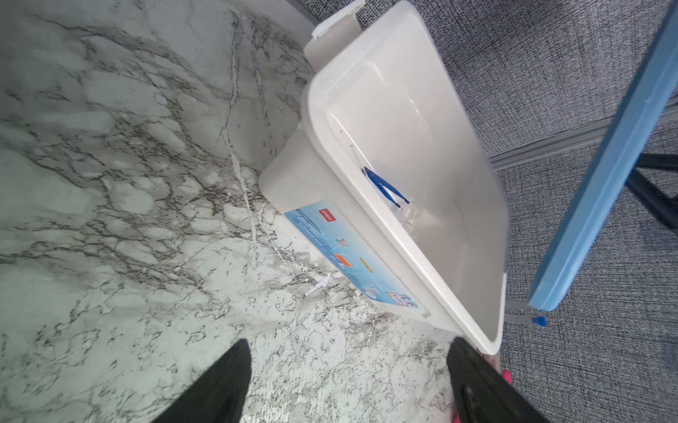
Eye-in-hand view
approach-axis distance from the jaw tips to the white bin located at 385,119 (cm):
32.5
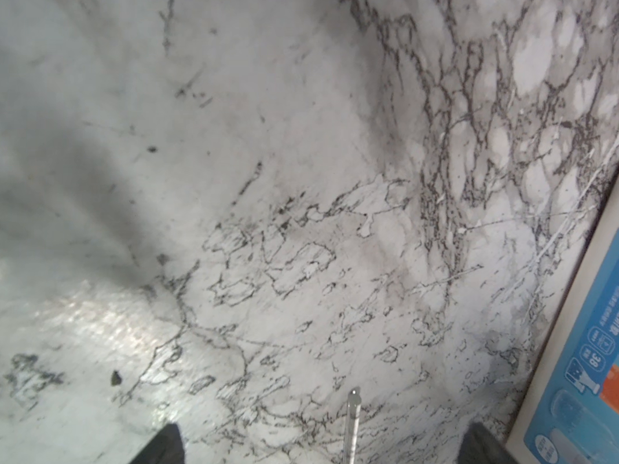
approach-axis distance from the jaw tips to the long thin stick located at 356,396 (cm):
7.0
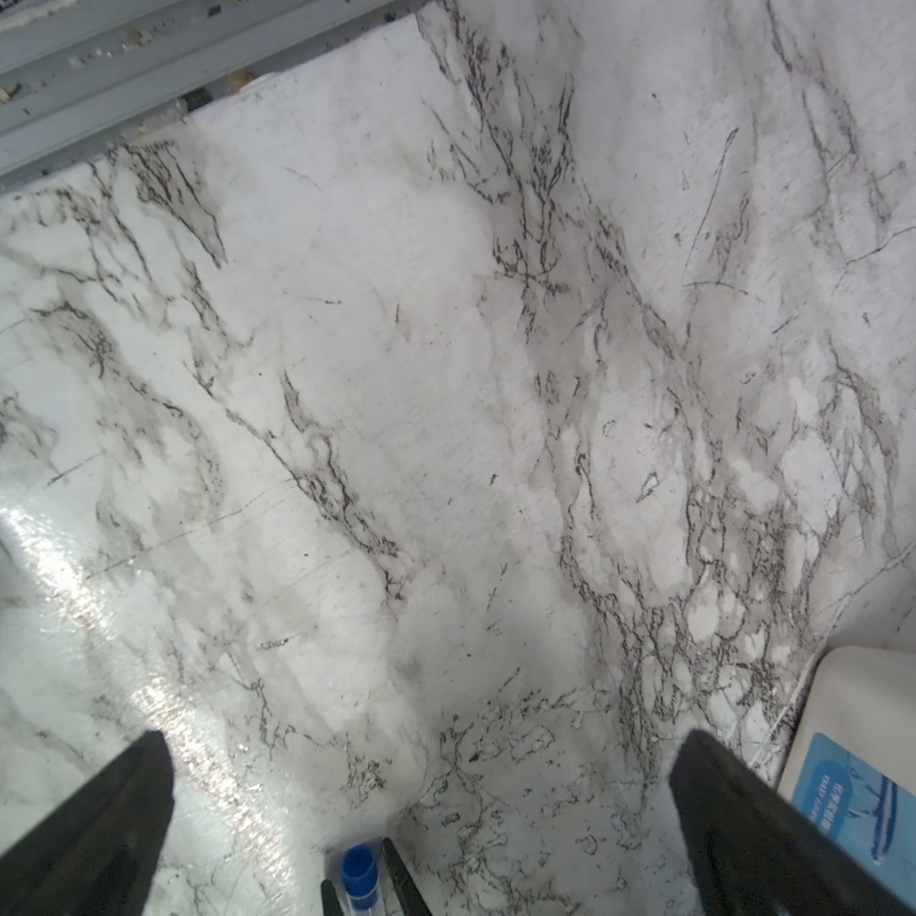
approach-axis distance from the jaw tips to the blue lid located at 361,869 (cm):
6.7
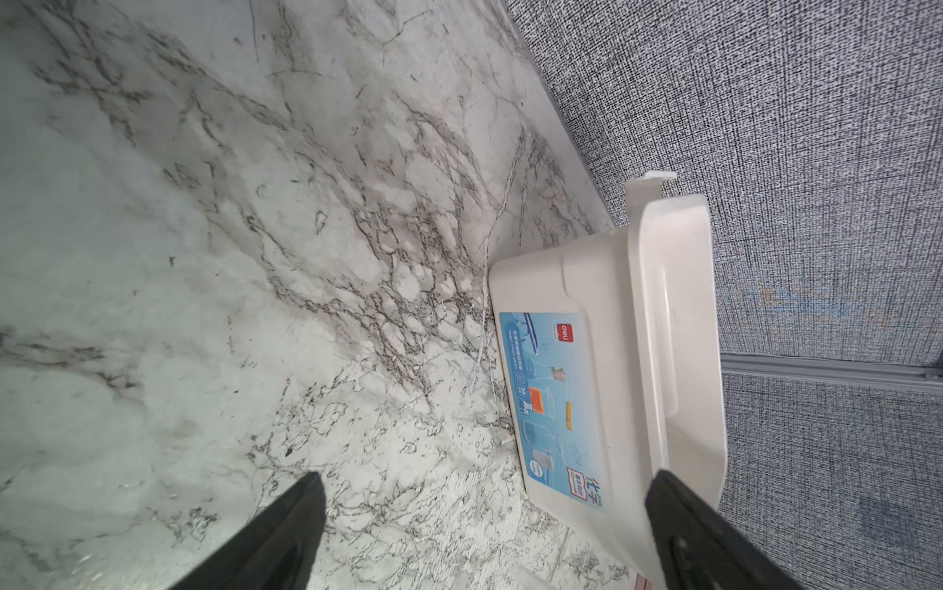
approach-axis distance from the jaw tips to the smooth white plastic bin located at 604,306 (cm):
16.5
